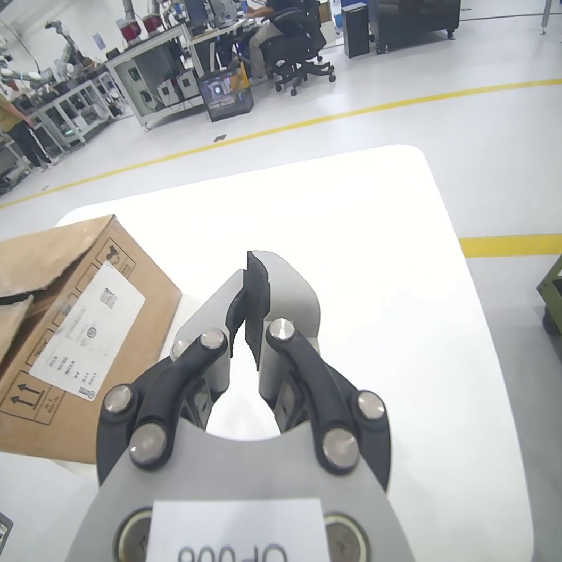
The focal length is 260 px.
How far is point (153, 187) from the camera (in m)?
2.196
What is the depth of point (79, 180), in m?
3.050
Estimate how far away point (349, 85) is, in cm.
223.7
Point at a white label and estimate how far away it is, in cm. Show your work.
Pixel: (79, 356)
Edges: (60, 387), (123, 276)
Span in the image = sqrt((123 - 60)^2 + (387 - 276)^2) = 128 px
True span ≈ 12.7 cm
Distance = focal length * true span / span in the image = 260 * 12.7 / 128 = 25.8 cm
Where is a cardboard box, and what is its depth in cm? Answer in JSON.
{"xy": [29, 293], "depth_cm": 24.5}
